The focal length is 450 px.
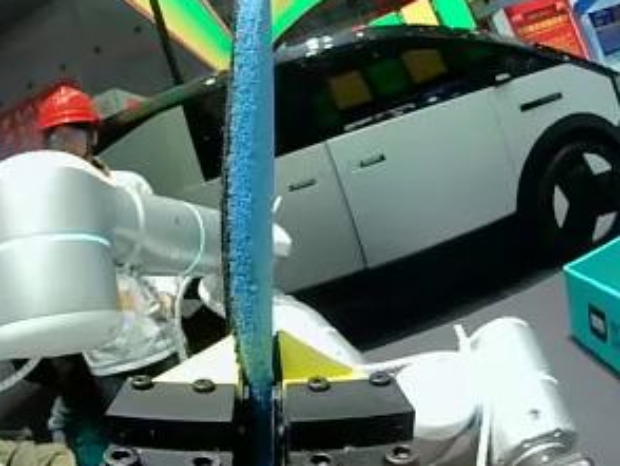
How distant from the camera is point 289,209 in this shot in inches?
102.77

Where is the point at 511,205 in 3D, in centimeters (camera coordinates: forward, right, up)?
(261.9, 127.2, 13.9)

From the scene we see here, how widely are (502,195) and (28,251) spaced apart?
2710mm

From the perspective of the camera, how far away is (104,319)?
0.354 metres

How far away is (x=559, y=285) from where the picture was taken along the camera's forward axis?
0.907m

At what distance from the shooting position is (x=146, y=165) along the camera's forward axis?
264.4 cm

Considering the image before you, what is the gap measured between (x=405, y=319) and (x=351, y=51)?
1696 mm

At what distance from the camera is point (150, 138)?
262.3 cm

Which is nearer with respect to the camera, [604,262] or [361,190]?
[604,262]

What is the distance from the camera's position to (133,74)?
582.2 centimetres

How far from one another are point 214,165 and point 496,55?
1.892 metres

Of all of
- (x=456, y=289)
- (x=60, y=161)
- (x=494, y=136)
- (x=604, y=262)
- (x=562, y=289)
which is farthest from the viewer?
(x=456, y=289)

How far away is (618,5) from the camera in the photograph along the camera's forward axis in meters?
5.190

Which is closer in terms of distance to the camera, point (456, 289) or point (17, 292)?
point (17, 292)

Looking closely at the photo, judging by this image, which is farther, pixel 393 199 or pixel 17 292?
pixel 393 199

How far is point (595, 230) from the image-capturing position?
2.681 m

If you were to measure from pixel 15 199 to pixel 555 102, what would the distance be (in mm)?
2933

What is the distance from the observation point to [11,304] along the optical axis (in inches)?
12.46

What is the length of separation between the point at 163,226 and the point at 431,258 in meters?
2.402

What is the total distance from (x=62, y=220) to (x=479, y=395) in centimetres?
45.3

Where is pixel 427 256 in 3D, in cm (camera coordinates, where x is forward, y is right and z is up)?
(269.0, 71.9, -15.2)

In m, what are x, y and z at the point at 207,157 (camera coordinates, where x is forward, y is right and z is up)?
(2.612, -0.613, 0.454)

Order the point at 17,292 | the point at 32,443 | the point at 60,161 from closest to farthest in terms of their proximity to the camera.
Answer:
the point at 17,292 < the point at 60,161 < the point at 32,443
